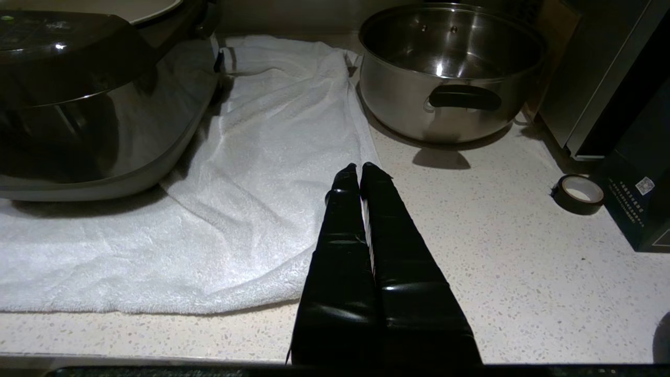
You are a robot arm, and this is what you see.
Prompt: Can you tell how far point (x=111, y=259) is from the camera, in centimeters? Return JSON.
Response: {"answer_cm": 33.9}

Prompt: Looking at this photo, what's the depth of point (x=536, y=117), in centimeters? Return JSON.
Response: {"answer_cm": 49.1}

Prompt: For this image, determine the depth of point (x=320, y=57). Answer in centimeters. Return JSON.
Response: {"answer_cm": 60.9}

Prompt: Give the depth of point (x=92, y=303) relative to the camera. Answer in centimeters. Return JSON.
Response: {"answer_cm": 30.7}

Prompt: Which lies at a shorter distance from the camera: point (x=347, y=99) or point (x=81, y=154)? Return JSON.
Response: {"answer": "point (x=81, y=154)"}

